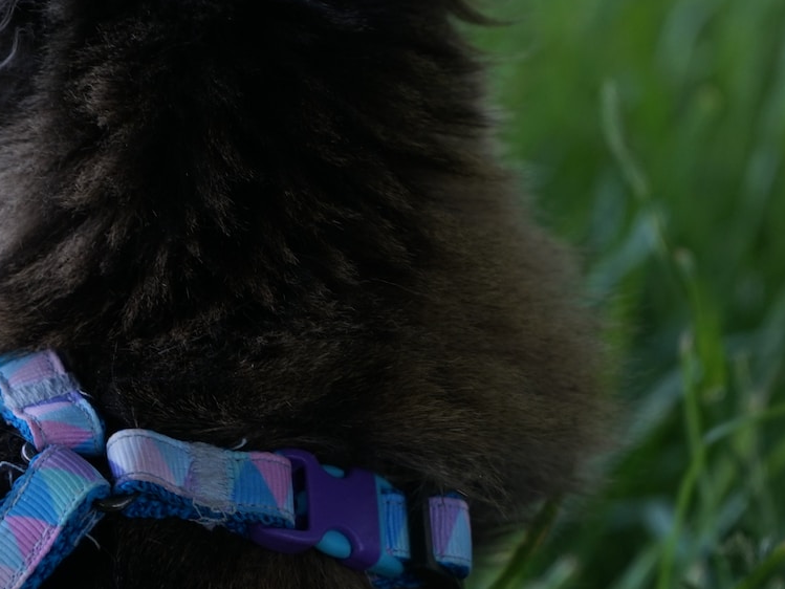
Operator: Could you tell me how long the side-release buckle located at 374,527 is in the real world?
Robot: 2.8 cm
Operator: need width of the side-release buckle located at 374,527
Robot: 1.4 cm
